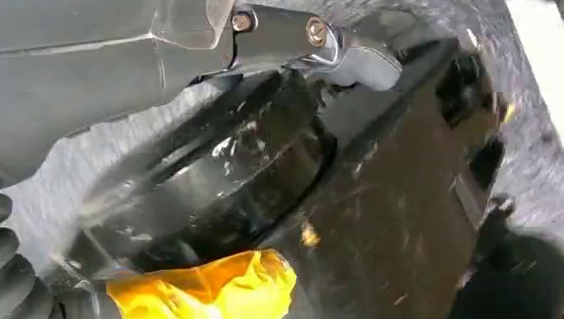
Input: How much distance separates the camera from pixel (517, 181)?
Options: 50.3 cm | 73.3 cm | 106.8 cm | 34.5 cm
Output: 73.3 cm
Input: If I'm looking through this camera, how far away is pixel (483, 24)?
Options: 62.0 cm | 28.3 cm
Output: 62.0 cm
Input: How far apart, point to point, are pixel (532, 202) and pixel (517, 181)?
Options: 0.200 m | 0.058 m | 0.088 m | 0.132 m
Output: 0.058 m
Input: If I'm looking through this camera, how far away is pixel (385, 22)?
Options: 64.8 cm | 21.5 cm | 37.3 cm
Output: 64.8 cm
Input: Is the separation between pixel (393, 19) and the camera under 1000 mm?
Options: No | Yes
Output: Yes
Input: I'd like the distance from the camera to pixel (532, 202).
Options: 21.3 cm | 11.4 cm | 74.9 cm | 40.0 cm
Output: 74.9 cm
